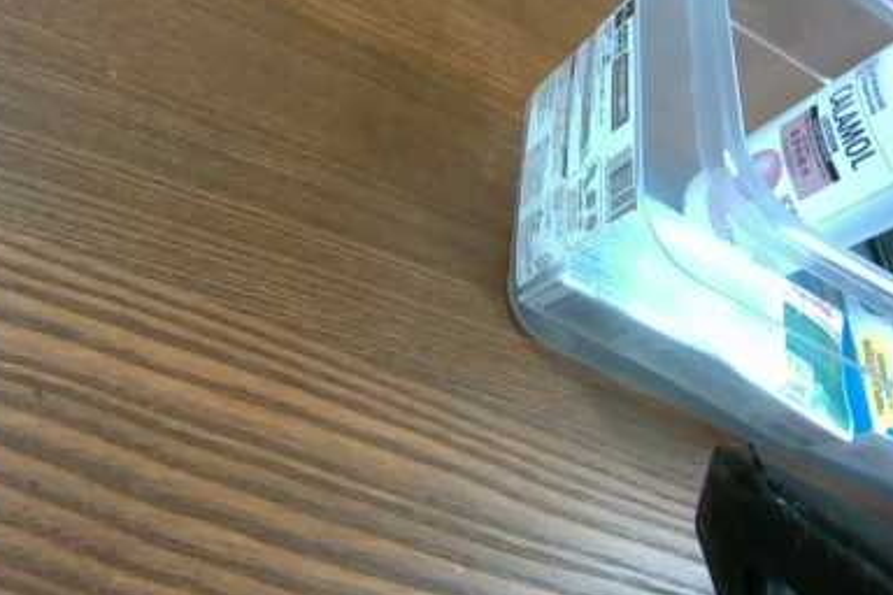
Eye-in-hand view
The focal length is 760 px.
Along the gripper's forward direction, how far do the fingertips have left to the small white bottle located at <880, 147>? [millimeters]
about 146 mm
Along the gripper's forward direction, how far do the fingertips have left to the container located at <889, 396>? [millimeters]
about 131 mm
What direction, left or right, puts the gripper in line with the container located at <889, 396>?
right
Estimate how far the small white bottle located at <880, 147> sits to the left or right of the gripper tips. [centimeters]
right: 16.7 cm
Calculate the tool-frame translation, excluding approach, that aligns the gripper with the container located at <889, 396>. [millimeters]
right: 187 mm and down: 95 mm
